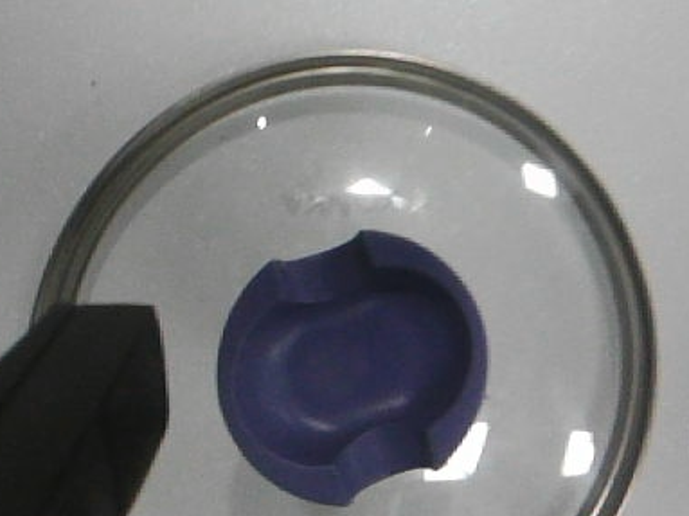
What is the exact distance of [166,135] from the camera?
263 mm

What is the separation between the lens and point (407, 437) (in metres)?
0.205

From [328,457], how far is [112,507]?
4.40 inches

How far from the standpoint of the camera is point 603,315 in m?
0.259

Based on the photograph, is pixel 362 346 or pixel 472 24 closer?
pixel 362 346

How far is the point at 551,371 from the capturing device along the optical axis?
0.258 m

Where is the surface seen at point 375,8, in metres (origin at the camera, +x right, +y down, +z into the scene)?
(0.009, -0.077, 0.265)

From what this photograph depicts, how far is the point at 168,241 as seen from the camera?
0.262 m

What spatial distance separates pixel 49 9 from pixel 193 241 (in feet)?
0.266

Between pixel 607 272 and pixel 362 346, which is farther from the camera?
pixel 607 272

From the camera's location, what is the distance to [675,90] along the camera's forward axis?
263 mm

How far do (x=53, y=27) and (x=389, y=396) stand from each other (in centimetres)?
15.0

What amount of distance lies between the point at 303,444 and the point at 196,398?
2.49 inches

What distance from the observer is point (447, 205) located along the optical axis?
0.859 ft

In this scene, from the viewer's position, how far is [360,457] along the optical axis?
20.4cm

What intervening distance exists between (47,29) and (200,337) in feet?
0.332

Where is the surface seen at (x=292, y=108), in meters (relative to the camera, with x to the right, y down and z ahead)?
(-0.016, -0.045, 0.264)

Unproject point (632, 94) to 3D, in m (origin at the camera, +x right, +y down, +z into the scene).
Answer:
(0.089, -0.050, 0.263)

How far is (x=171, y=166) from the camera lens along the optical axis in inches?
10.36

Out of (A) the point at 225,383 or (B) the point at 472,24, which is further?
(B) the point at 472,24
